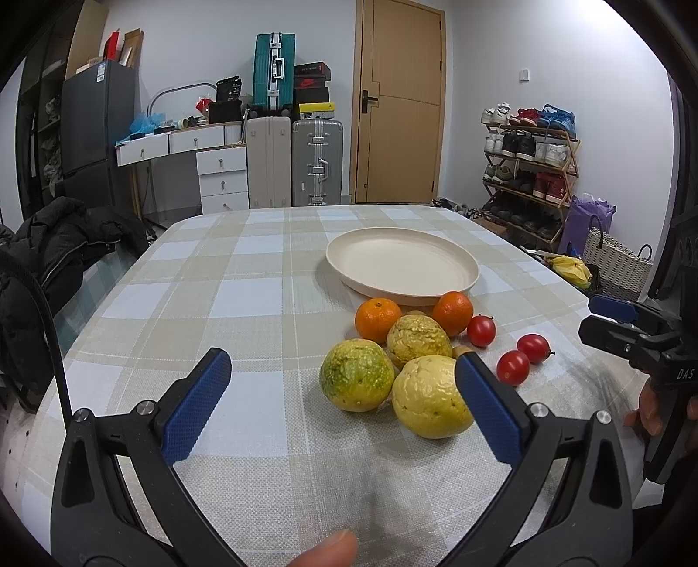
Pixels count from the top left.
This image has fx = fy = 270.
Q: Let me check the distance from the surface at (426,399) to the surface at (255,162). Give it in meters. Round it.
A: ~2.2 m
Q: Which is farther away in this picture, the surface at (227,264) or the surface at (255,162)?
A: the surface at (255,162)
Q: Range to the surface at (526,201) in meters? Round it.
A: ~1.8 m
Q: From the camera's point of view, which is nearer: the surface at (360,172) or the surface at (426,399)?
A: the surface at (426,399)
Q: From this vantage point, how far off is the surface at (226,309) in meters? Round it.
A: ~0.3 m
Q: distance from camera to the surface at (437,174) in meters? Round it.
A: ~2.9 m
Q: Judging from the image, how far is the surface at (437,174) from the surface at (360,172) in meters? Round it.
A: ~1.0 m
